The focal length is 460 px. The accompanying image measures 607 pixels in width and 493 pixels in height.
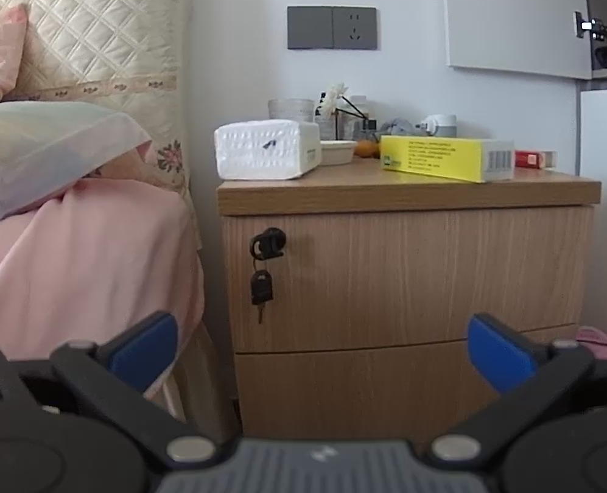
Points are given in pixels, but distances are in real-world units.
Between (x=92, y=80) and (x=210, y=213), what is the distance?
0.338 metres

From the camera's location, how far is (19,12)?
0.594 metres

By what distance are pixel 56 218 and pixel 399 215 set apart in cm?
31.7

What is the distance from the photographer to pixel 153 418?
2.77 inches

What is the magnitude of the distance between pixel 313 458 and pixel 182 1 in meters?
0.801

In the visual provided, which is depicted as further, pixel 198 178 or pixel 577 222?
pixel 198 178

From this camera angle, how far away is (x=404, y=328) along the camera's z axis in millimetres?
447

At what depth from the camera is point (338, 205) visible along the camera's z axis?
0.403 meters

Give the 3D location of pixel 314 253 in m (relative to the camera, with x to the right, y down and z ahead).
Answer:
(0.010, 0.007, 0.424)

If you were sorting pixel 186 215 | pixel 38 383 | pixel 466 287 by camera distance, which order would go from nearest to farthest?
1. pixel 38 383
2. pixel 466 287
3. pixel 186 215

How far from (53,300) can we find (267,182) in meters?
0.238

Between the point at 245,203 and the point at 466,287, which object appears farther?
the point at 466,287

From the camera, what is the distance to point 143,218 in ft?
1.614

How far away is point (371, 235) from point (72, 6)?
2.084 ft

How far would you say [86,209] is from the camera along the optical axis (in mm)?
414

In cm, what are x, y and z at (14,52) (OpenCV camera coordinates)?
(-49.1, -31.1, 58.6)

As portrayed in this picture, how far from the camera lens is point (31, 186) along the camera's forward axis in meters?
0.389

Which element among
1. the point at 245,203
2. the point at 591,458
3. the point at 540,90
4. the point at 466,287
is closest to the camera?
the point at 591,458

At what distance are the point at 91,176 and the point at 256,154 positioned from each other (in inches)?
9.44

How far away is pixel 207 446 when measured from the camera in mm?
64

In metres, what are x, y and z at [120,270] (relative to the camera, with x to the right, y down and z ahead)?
(-0.162, 0.023, 0.375)

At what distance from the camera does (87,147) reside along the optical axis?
1.488 ft
